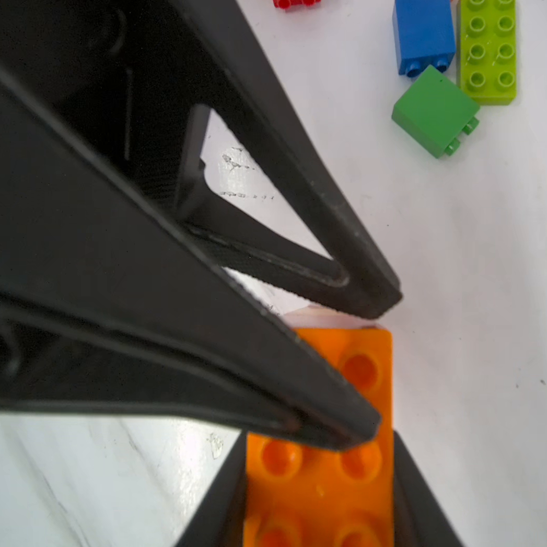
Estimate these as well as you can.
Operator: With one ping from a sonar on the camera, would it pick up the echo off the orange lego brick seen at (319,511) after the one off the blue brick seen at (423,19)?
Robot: No
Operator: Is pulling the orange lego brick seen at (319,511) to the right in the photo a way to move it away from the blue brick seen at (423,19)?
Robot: No
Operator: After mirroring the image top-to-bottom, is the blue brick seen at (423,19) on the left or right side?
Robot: Right
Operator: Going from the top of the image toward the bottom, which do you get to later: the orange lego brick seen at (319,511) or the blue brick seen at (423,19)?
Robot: The orange lego brick
